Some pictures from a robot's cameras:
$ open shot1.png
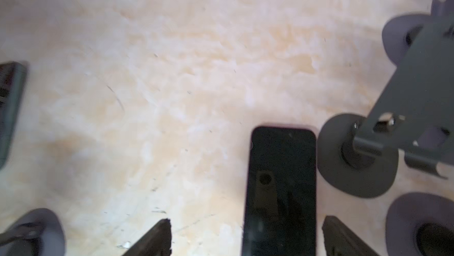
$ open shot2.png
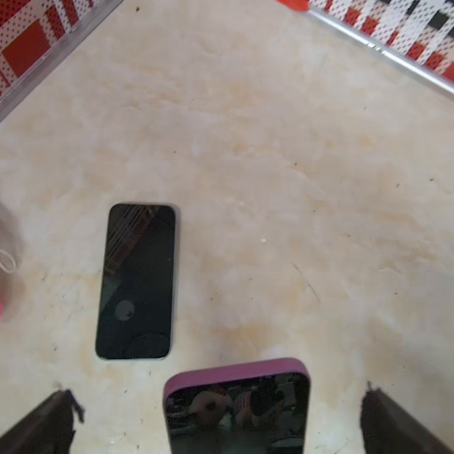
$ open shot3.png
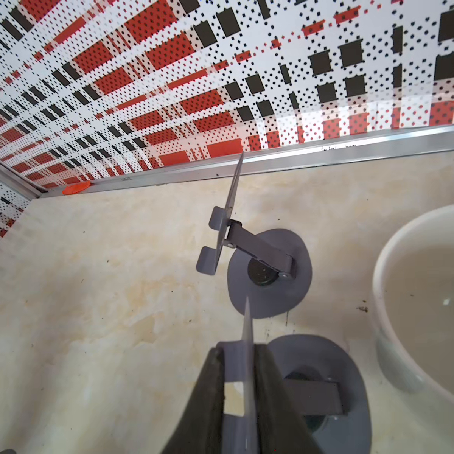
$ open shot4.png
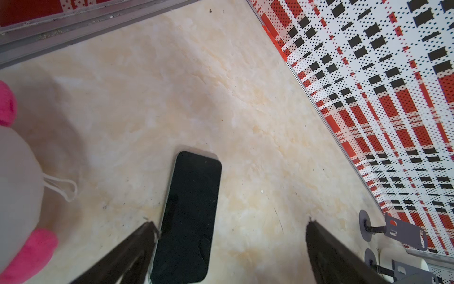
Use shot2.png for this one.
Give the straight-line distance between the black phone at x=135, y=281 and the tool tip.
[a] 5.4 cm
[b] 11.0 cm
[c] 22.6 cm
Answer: c
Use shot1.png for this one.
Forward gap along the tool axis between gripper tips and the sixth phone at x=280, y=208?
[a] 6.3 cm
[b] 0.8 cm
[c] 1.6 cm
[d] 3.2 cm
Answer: a
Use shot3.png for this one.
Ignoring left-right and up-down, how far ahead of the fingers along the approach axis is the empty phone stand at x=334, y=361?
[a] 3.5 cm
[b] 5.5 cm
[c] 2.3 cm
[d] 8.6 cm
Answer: b
